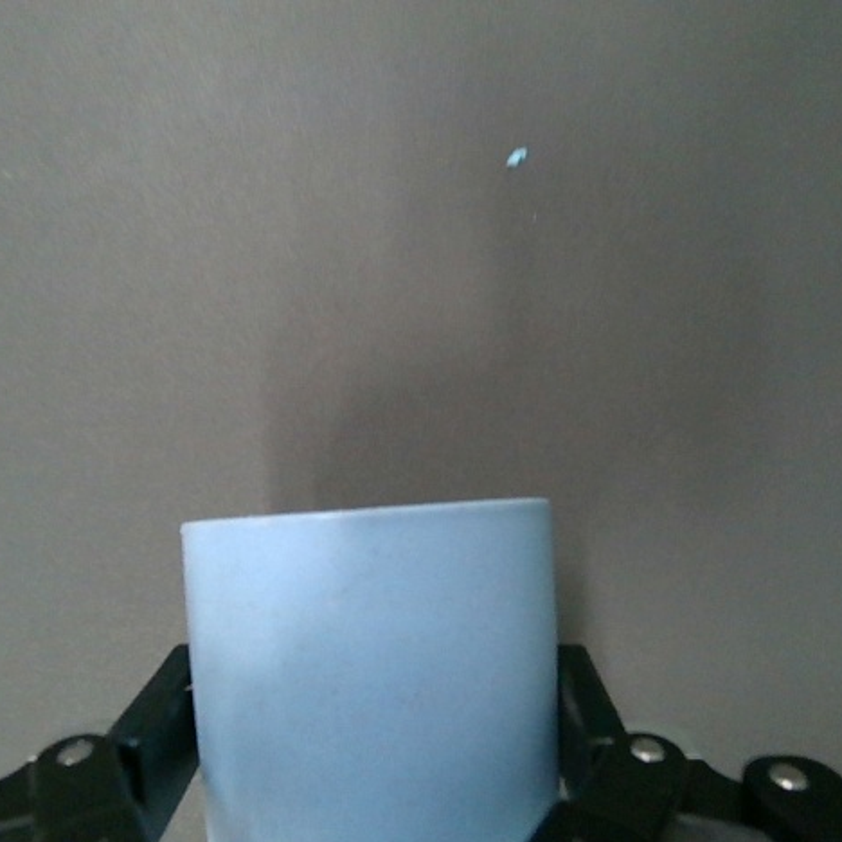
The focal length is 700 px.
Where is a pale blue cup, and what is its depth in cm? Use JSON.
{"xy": [375, 646], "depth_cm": 11.5}
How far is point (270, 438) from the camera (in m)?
0.217
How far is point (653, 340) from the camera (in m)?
0.222
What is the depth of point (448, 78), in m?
0.226
